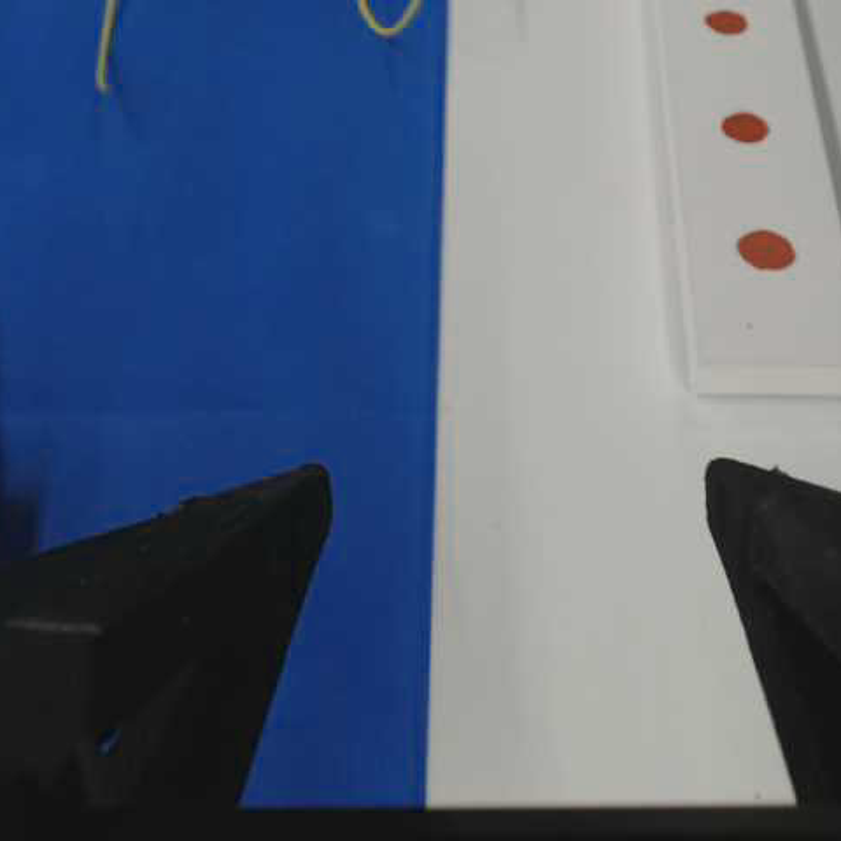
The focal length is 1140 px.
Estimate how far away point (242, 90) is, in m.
0.45
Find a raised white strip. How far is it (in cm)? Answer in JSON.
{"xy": [771, 335], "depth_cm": 36.2}
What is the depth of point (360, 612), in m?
0.33
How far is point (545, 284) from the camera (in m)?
0.39
